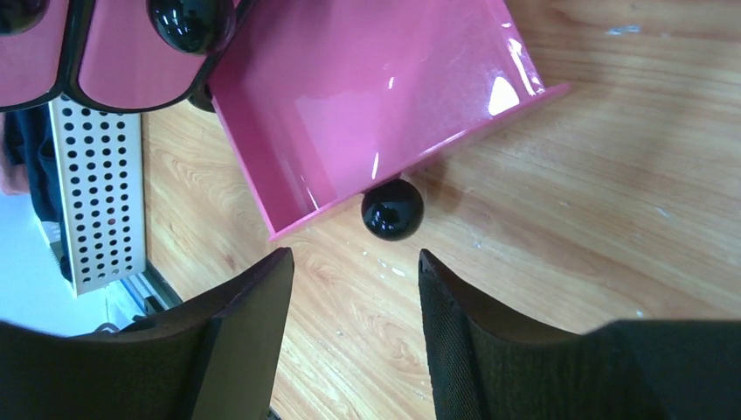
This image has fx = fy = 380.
**Question:** I'm about to grab the black knob at pixel <392, 208>. How wide is it, in millimetres?
**Answer:** Close to 29 mm.

**Question:** Report the point-to-point distance between the pulled-out bottom drawer at pixel <367, 96> and the black knob at pixel <392, 208>. Report lengths in millimetres.
**Answer:** Roughly 65 mm in a straight line.

**Question:** Estimate the distance from the camera to the pulled-out bottom drawer at pixel <367, 96>. Report lengths in millimetres.
**Answer:** Roughly 199 mm from the viewpoint.

